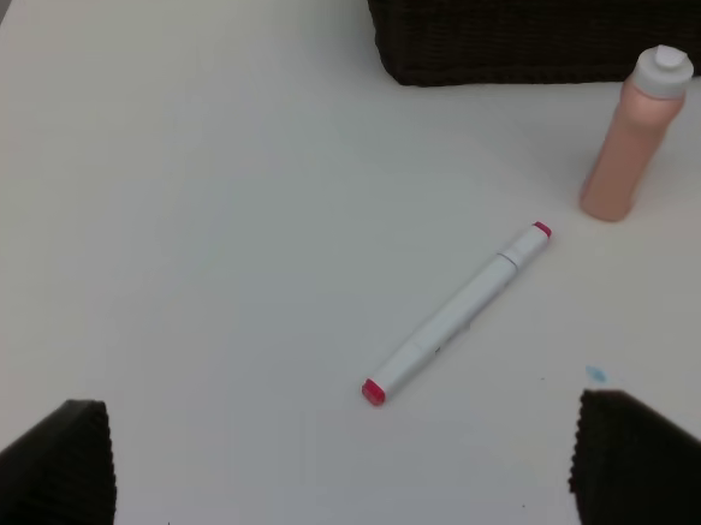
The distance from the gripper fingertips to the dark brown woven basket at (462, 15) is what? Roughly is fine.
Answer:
37 centimeters
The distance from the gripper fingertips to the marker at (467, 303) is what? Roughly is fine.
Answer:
27 centimeters
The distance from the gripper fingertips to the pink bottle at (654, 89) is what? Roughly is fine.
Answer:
30 centimeters
